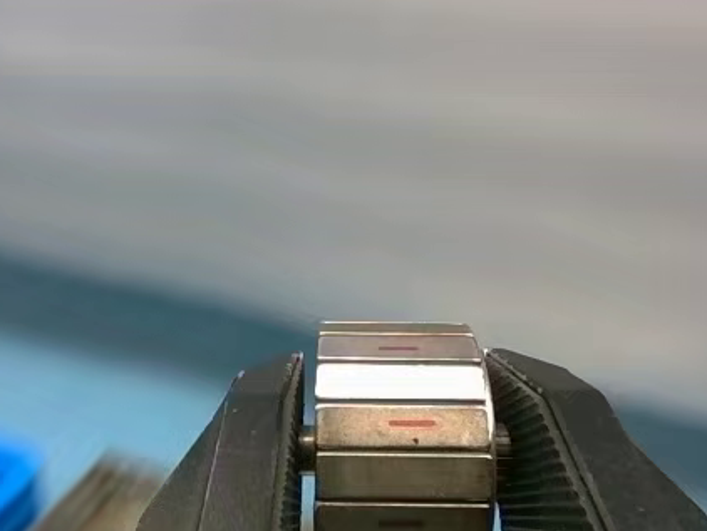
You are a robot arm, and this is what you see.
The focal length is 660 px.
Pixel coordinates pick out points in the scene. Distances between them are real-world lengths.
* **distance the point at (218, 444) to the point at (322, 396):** 2 centimetres.
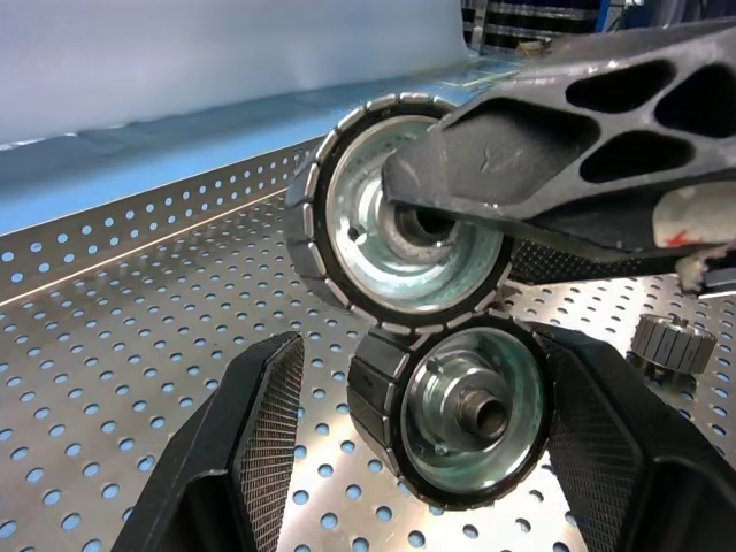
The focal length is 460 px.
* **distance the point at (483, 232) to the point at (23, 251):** 29 centimetres.
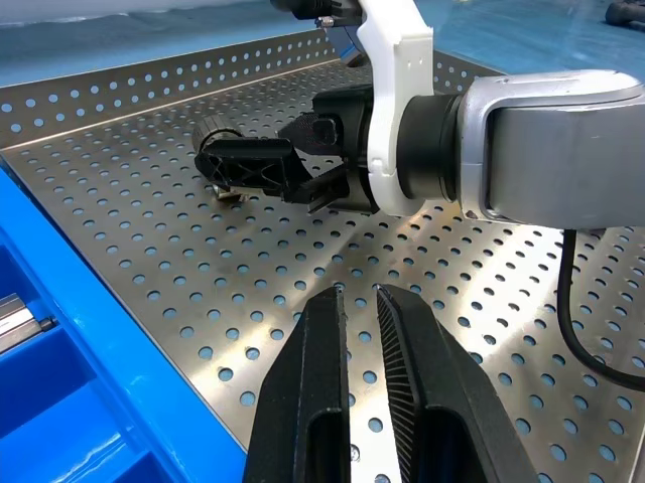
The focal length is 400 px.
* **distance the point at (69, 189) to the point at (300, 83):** 26 centimetres.
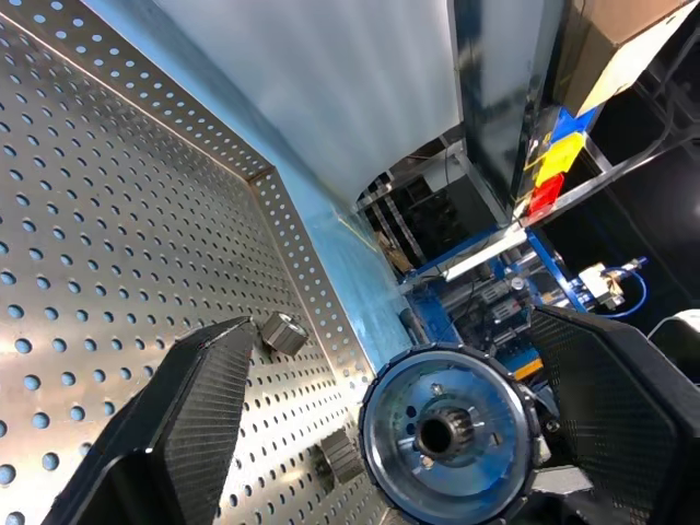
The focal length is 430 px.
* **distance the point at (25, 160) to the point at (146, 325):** 10 centimetres.
